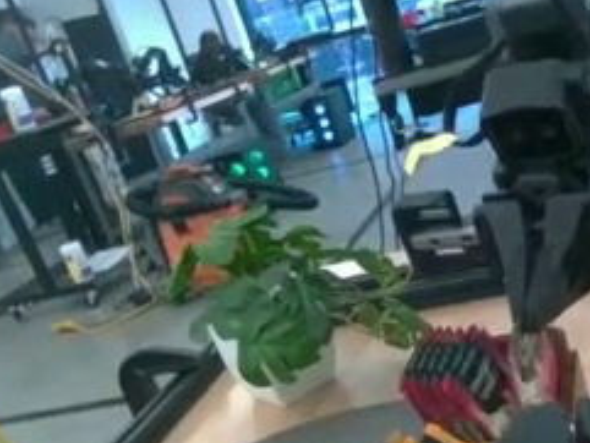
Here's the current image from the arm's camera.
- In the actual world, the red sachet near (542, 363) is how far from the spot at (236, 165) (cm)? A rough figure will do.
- About 435 cm apart.
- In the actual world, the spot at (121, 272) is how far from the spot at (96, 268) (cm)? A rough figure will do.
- About 14 cm apart.
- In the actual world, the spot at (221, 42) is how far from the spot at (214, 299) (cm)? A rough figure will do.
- About 471 cm apart.
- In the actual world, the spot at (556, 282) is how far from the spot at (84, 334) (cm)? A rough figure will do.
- About 395 cm apart.
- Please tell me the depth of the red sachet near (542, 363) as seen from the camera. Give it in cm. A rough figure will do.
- Its depth is about 39 cm.
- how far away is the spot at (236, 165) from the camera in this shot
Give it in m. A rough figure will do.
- Looks like 4.70 m.
